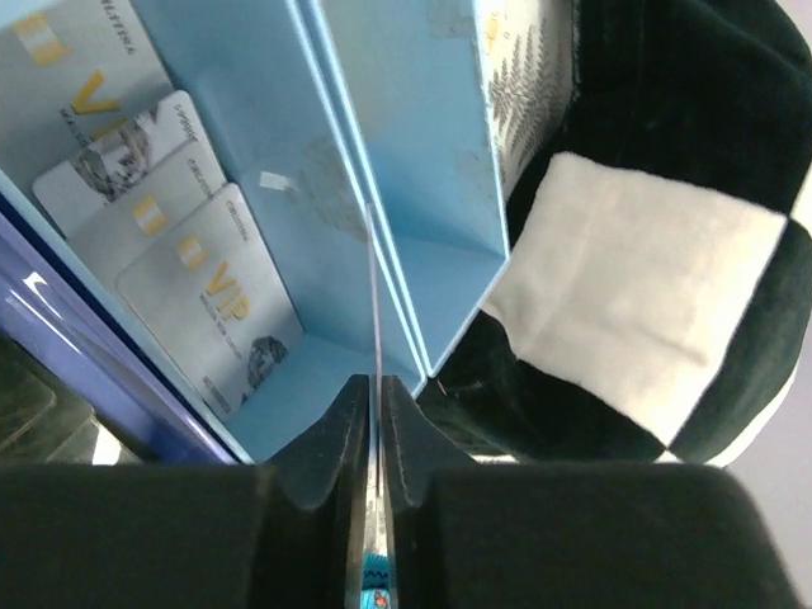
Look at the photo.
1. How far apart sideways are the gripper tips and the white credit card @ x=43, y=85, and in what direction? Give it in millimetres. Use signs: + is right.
-88
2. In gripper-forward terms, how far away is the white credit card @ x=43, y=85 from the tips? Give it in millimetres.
56
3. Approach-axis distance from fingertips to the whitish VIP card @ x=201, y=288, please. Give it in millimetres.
48
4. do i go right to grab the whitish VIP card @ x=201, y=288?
no
